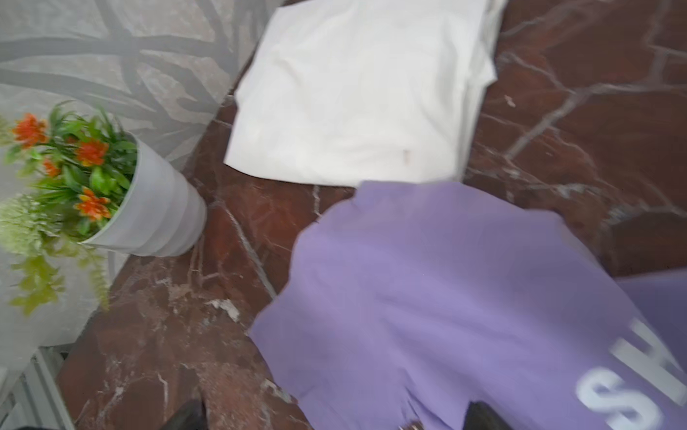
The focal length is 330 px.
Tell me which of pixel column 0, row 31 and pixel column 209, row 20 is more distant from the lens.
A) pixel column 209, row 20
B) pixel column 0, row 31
A) pixel column 209, row 20
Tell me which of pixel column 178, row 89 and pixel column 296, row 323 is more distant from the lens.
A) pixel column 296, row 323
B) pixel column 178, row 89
B) pixel column 178, row 89
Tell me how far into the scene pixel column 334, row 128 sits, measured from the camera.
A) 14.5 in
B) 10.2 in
A) 14.5 in
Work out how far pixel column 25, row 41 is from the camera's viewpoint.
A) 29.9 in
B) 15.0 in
B) 15.0 in
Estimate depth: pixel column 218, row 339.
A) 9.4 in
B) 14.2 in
B) 14.2 in
